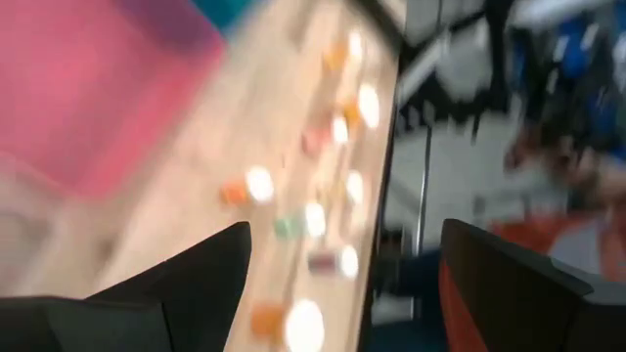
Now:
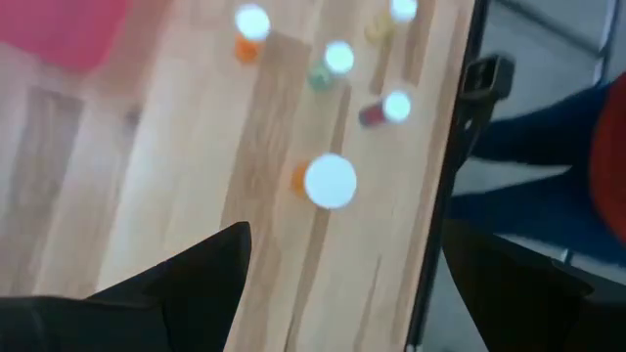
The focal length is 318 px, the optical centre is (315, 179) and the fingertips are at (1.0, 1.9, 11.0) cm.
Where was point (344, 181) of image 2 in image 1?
[315, 327]
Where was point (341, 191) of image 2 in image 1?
[313, 337]
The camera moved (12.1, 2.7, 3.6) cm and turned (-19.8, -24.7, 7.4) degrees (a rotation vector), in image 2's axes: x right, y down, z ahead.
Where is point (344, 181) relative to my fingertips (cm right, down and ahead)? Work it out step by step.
Same point in image 1: (315, 327)
Lens distortion: small
Without the rotation = (315, 327) rotated by (19.8, 24.7, -7.4) degrees = (468, 205)
Parallax in x = 468 - 344 = 124 px
Pixels from centre = 468 - 315 = 153 px
Depth = (focal length × move right - pixels from centre × move ahead) / parallax = (318 × 12.1 - 153 × 3.6) / 124 = (3847.8 - 550.8) / 124 = 3297 / 124 = 26.6 cm
Right of the camera = (x - centre x) × depth / focal length = (344 - 315) × 26.6 / 318 = 2.4 cm
Down from the camera = (y - centre y) × depth / focal length = (181 - 179) × 26.6 / 318 = 0.2 cm
Offset = (right, down, depth) - fingertips = (2.4, 0.2, 26.6) - (1.0, 1.9, 11.0) = (1.4, -1.7, 15.6) cm
Would closing now pinch that exact spot? no
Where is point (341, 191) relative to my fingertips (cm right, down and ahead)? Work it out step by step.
Same point in image 1: (313, 337)
Lens distortion: small
Without the rotation = (313, 337) rotated by (19.8, 24.7, -7.4) degrees = (466, 214)
Parallax in x = 466 - 341 = 125 px
Pixels from centre = 466 - 315 = 151 px
Depth = (focal length × move right - pixels from centre × move ahead) / parallax = (318 × 12.1 - 151 × 3.6) / 125 = (3847.8 - 543.6) / 125 = 3304.2 / 125 = 26.4 cm
Right of the camera = (x - centre x) × depth / focal length = (341 - 315) × 26.4 / 318 = 2.2 cm
Down from the camera = (y - centre y) × depth / focal length = (191 - 179) × 26.4 / 318 = 1.0 cm
Offset = (right, down, depth) - fingertips = (2.2, 1.0, 26.4) - (1.0, 1.9, 11.0) = (1.2, -0.9, 15.4) cm
Would closing now pinch that exact spot? no
